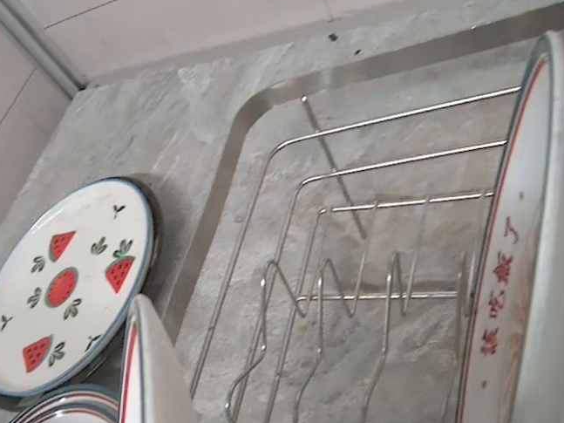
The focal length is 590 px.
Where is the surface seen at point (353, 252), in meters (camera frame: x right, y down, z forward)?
(0.043, 0.029, 0.399)

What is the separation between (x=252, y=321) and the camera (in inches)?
15.98

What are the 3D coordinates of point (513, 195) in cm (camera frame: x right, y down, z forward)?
(9.8, -0.4, 28.1)

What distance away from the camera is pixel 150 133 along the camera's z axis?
0.62 m

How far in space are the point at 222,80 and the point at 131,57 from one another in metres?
0.20

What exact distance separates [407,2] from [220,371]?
33.5 centimetres

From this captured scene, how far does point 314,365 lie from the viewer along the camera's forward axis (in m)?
0.36

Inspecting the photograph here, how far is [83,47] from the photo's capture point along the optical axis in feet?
2.54

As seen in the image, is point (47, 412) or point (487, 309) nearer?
point (487, 309)

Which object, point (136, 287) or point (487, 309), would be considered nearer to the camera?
point (487, 309)

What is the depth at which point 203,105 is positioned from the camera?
59.4cm

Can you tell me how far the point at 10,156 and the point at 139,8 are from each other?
25.8 centimetres

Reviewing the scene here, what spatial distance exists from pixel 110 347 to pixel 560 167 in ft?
1.17

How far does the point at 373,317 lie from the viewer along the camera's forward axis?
363 mm

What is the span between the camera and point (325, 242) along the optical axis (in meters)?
0.42

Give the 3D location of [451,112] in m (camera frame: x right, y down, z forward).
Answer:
(0.109, -0.059, 0.432)

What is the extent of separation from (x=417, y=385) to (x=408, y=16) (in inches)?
11.77

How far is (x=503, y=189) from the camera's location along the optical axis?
289mm

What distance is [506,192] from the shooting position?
0.29 meters

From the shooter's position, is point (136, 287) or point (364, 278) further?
point (136, 287)

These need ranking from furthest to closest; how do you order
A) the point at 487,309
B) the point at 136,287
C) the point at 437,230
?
the point at 136,287 > the point at 437,230 > the point at 487,309

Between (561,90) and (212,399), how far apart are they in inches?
11.46

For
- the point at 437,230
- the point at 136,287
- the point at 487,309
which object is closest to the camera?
the point at 487,309
